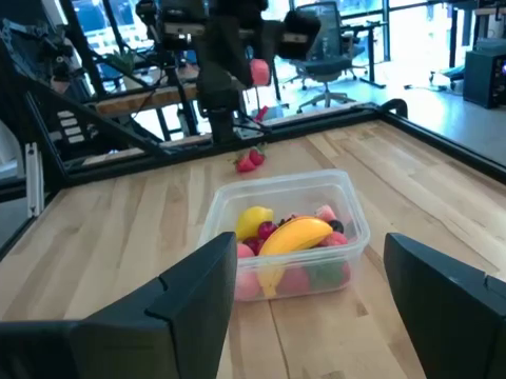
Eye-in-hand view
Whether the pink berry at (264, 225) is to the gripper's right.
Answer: No.
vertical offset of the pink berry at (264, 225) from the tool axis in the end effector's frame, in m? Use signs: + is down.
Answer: 0.126
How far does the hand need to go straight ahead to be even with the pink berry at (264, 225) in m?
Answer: 0.268
